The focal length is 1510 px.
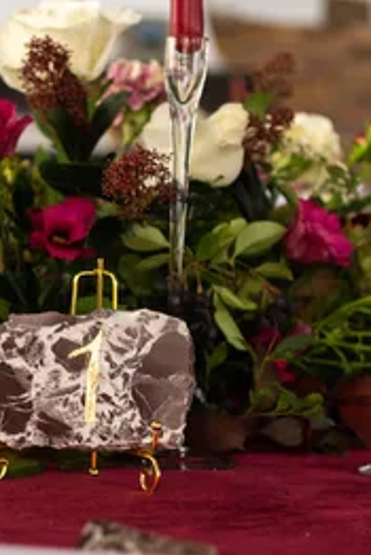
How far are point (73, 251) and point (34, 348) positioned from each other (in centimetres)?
12

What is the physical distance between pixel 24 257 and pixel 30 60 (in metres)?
0.13

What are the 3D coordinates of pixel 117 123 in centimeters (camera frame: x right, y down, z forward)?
(-5, -12, 115)

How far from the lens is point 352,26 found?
4.78m

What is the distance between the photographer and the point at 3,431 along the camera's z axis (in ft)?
2.88

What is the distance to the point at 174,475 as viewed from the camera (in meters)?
0.93

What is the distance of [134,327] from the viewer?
881mm

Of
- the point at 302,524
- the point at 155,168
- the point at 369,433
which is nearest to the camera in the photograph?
the point at 302,524

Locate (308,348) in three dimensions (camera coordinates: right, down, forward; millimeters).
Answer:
(87, 50, 1080)

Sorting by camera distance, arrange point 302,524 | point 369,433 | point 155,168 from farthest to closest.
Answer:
1. point 369,433
2. point 155,168
3. point 302,524

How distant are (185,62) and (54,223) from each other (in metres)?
0.13

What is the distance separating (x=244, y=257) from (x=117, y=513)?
316 millimetres

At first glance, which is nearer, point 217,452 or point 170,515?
point 170,515

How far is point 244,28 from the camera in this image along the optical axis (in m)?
4.57

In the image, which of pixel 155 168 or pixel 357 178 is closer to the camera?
pixel 155 168

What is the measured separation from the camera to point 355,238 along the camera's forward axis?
1.16m

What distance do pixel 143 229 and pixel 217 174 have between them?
7cm

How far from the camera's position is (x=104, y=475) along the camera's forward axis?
3.05 feet

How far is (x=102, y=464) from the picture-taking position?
966 mm

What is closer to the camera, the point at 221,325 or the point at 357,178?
the point at 221,325

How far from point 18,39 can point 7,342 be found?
0.24 m

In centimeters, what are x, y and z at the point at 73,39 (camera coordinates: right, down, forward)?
(-8, -16, 102)

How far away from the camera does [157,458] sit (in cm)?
99
